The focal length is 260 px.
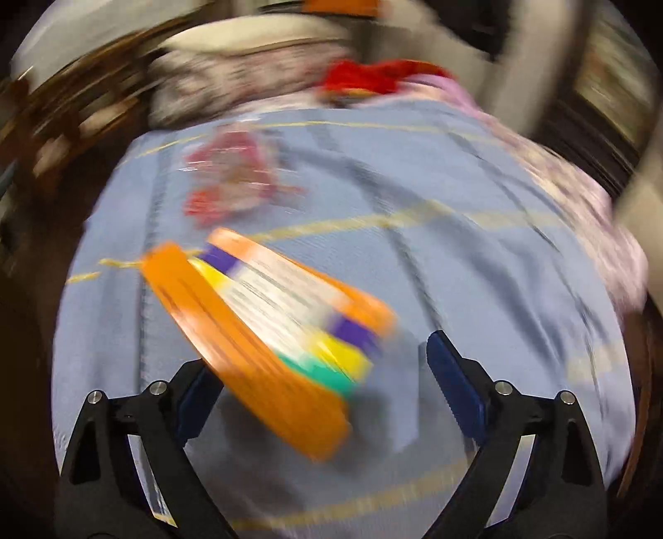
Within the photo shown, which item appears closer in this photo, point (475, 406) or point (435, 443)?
point (475, 406)

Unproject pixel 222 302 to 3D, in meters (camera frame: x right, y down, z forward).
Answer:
(-0.042, 0.014, 0.090)

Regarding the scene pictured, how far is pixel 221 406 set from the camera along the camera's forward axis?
0.098m

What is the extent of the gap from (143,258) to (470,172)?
286 millimetres

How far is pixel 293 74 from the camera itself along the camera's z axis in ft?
2.330

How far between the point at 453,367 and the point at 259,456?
92mm

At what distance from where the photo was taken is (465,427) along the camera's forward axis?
0.215 ft

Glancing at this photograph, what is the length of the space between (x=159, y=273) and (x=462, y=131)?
1.163ft

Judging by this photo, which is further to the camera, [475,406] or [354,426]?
[354,426]

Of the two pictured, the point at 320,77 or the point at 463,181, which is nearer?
the point at 463,181

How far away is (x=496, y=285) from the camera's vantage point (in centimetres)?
14.1

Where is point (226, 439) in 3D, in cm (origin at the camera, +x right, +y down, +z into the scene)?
(-4.9, 8.0, 9.0)

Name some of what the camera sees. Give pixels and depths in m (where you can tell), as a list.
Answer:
- crumpled red-and-clear wrapper [232, 174]
- blue bedspread [414, 257]: 0.151 m
- orange carton [265, 328]: 0.088 m

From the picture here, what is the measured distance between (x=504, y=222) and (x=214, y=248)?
210 millimetres

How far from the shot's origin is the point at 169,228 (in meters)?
0.152

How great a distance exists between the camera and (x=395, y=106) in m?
0.301

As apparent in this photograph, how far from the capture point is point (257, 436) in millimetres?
92

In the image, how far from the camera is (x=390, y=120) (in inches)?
10.31
